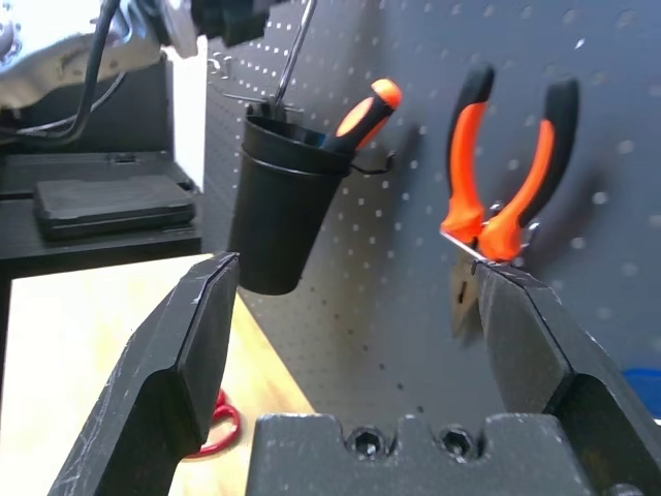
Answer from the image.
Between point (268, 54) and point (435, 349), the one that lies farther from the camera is point (268, 54).
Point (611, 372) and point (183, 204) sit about 39.7 inches from each other.
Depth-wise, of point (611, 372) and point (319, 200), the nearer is point (611, 372).
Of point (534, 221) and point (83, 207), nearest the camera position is point (534, 221).
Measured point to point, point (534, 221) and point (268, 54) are 14.4 inches apart.
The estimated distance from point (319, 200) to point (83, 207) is 31.1 inches.
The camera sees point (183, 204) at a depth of 39.0 inches.
